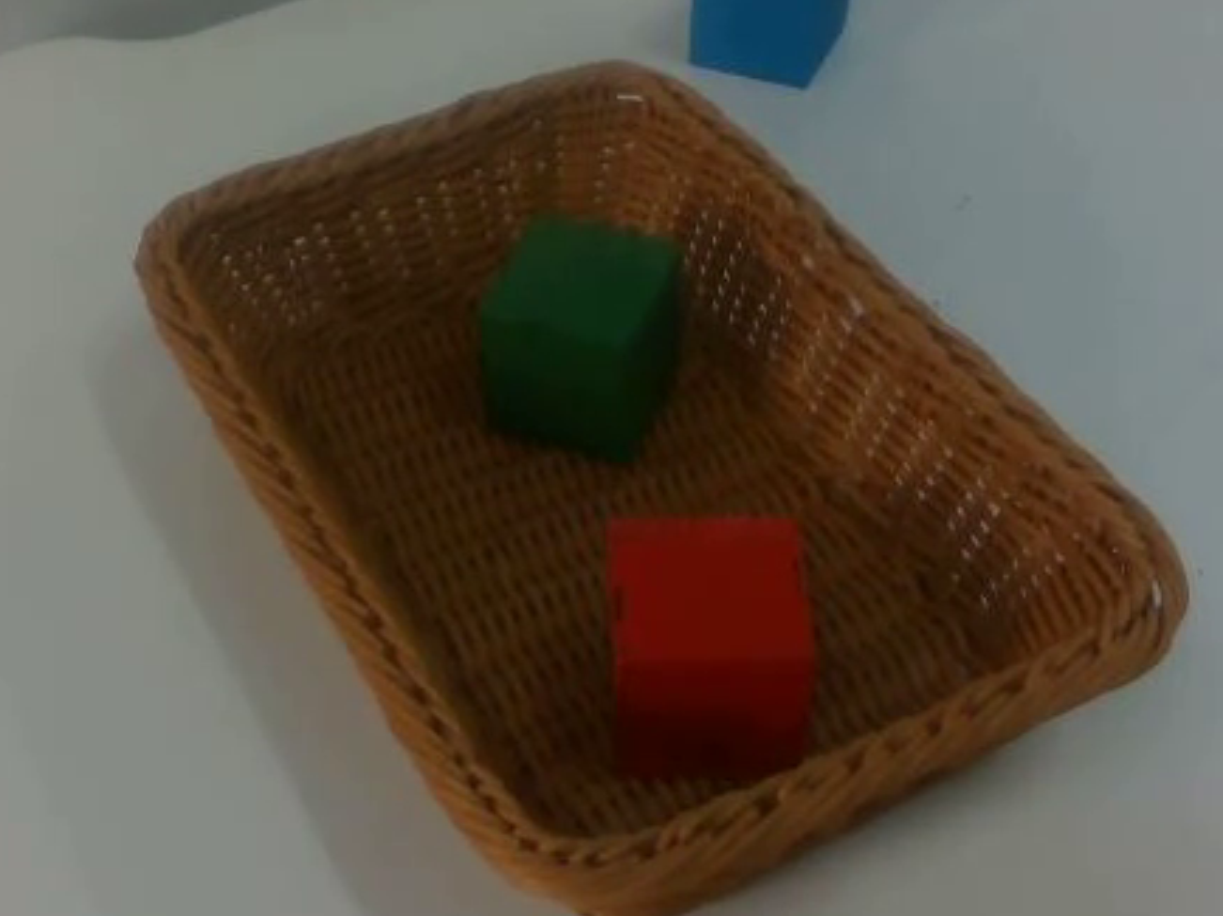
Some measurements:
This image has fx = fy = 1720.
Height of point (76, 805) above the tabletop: 0 cm
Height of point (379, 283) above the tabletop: 2 cm
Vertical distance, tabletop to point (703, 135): 6 cm
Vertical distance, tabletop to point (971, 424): 6 cm
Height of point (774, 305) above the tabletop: 4 cm
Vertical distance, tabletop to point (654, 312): 6 cm
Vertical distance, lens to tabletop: 39 cm
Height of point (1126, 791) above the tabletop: 0 cm
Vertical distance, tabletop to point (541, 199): 3 cm
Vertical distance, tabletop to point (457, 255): 2 cm
